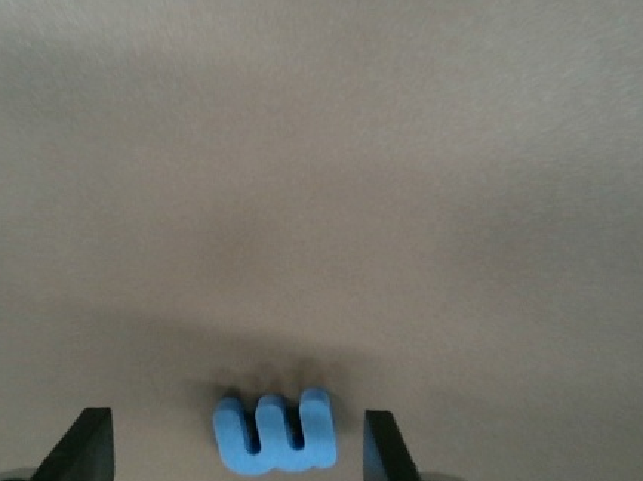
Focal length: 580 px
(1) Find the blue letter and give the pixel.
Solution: column 273, row 432
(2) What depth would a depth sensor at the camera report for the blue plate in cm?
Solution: not visible
